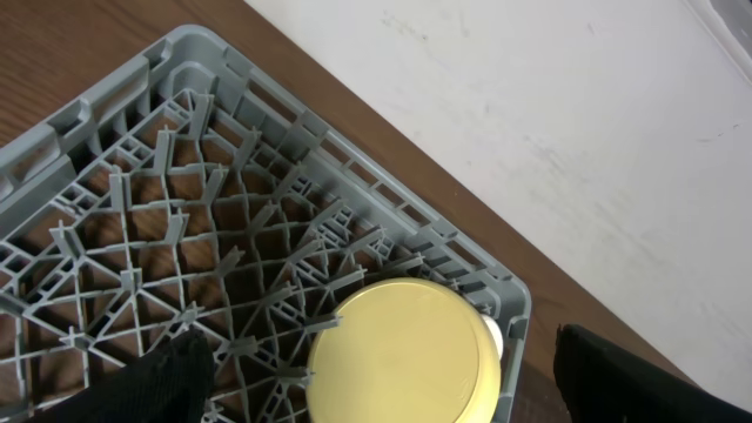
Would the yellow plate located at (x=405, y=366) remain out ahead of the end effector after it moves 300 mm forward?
no

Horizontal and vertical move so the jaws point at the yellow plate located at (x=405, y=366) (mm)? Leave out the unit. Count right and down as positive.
24, 196

